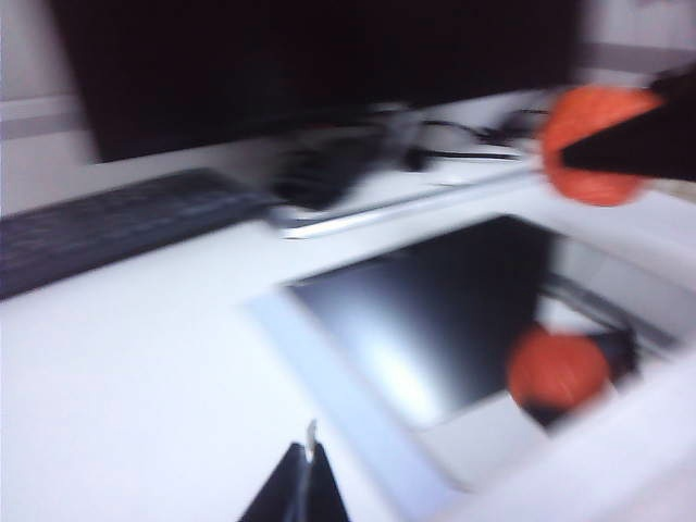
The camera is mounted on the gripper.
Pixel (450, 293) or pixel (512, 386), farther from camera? pixel (450, 293)
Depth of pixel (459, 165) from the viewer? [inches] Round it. 24
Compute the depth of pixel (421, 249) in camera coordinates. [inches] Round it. 16
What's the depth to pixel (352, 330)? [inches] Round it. 12
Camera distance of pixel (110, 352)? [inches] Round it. 12
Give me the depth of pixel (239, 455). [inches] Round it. 9
